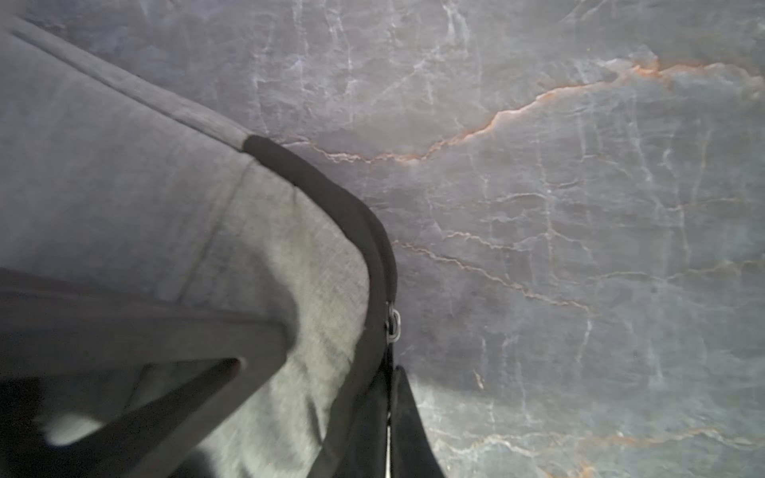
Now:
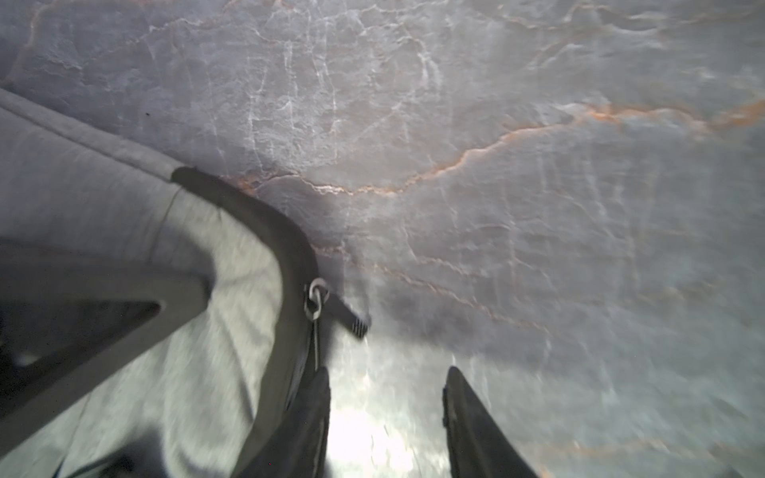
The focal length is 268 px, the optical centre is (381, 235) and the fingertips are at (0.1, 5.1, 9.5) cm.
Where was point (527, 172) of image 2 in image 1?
[565, 135]
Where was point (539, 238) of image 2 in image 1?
[579, 208]
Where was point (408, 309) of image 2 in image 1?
[432, 289]
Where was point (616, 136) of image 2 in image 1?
[664, 95]
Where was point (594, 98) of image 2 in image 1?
[640, 53]
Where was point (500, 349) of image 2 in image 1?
[535, 331]
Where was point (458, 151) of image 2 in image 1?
[488, 113]
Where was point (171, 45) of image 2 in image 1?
[167, 1]
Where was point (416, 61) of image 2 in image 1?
[441, 15]
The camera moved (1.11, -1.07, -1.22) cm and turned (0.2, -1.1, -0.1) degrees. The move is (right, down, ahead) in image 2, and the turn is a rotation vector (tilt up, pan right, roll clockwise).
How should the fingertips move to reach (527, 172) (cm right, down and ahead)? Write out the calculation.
In image 1: (565, 135)
Lens distortion: small
Without the rotation = (565, 135) rotated by (-0.2, 1.1, 0.1) degrees = (573, 135)
Parallax in x = 573 - 527 = 46 px
Pixels from centre = 573 - 381 = 192 px
Depth = (focal length * move right - pixels from centre * move ahead) / parallax = (268 * 1.11 - 192 * (-1.22)) / 46 = (297.48 - (-234.24)) / 46 = 531.72 / 46 = 11.6 cm
Right of the camera: about 6.4 cm
Down from the camera: about -2.5 cm
Offset = (right, down, depth) - fingertips = (6.4, -2.5, 11.6) - (0.1, 5.1, 9.5) = (6.3, -7.6, 2.1) cm
Between the fingers? no
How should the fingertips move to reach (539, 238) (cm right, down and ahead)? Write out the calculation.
In image 1: (579, 208)
Lens distortion: small
Without the rotation = (579, 208) rotated by (-0.2, 1.1, 0.1) degrees = (587, 209)
Parallax in x = 587 - 539 = 48 px
Pixels from centre = 587 - 381 = 206 px
Depth = (focal length * move right - pixels from centre * move ahead) / parallax = (268 * 1.11 - 206 * (-1.22)) / 48 = (297.48 - (-251.32)) / 48 = 548.8 / 48 = 11.4 cm
Right of the camera = (x - centre x) * depth / focal length = (539 - 381) * 11.4 / 268 = 6.7 cm
Down from the camera = (y - centre y) * depth / focal length = (238 - 235) * 11.4 / 268 = 0.1 cm
Offset = (right, down, depth) - fingertips = (6.7, 0.1, 11.4) - (0.1, 5.1, 9.5) = (6.6, -5.0, 1.9) cm
Between the fingers? no
